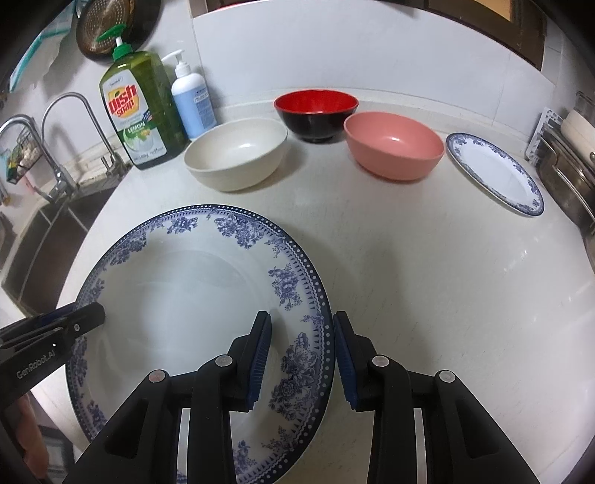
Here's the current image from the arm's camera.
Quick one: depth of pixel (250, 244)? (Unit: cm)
15.3 centimeters
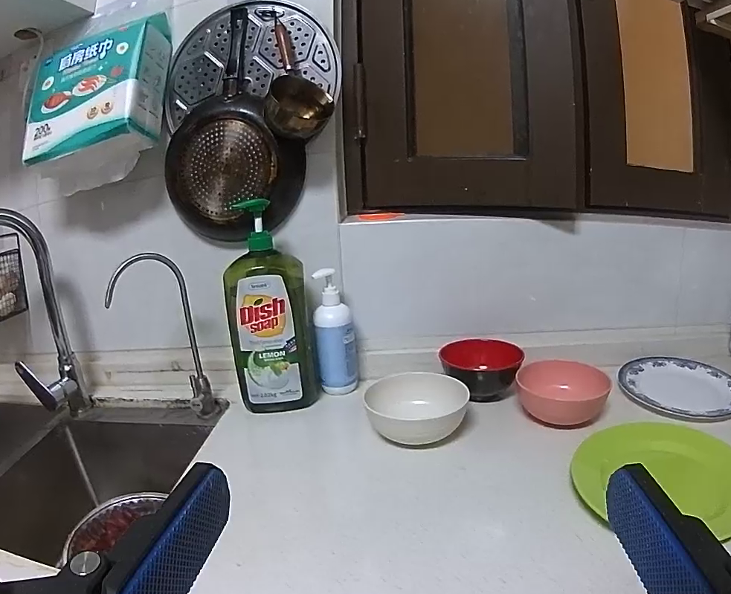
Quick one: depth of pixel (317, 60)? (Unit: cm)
60.7 centimeters
